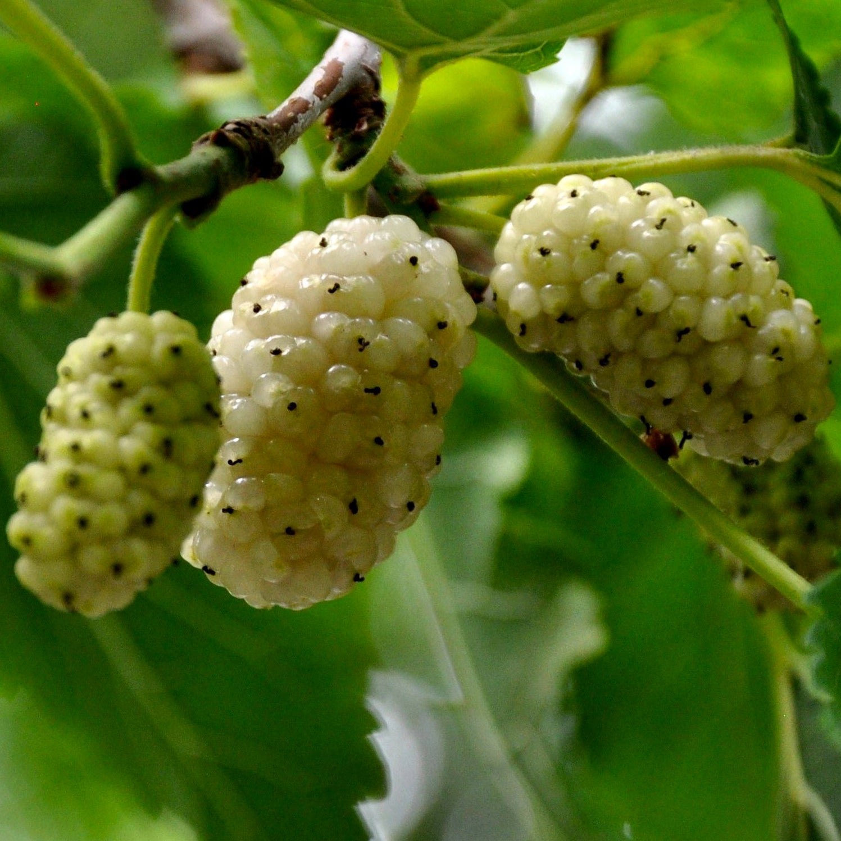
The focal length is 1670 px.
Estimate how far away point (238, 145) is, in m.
0.095
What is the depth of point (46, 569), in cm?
8.1
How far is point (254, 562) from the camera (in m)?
0.094
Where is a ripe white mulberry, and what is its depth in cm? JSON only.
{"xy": [331, 407], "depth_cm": 9.3}
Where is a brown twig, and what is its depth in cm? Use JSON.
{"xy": [289, 118], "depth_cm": 10.2}
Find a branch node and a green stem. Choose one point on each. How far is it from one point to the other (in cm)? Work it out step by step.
Branch node: pixel (247, 164), depth: about 9.6 cm
Green stem: pixel (636, 168), depth: about 10.5 cm
Difference in the image plane: about 2.3 cm
Depth difference = 10.5 - 9.6 = 0.9 cm
Total distance = sqrt(difference in the image plane^2 + depth difference^2) = sqrt(2.3^2 + 0.9^2) = 2.5 cm
